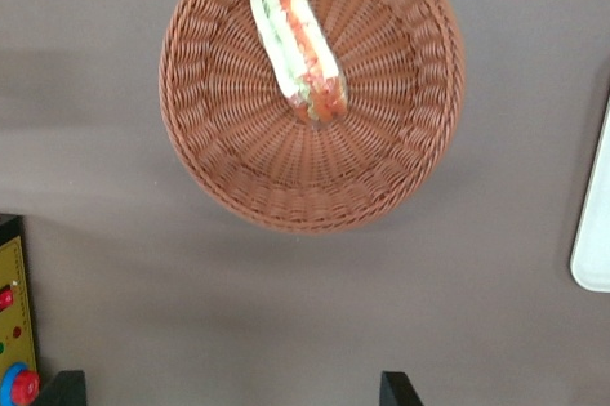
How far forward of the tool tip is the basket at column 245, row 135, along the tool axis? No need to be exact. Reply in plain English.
Counting only the direction the gripper points, the basket at column 245, row 135 is ahead of the jaw tips by 16 in.
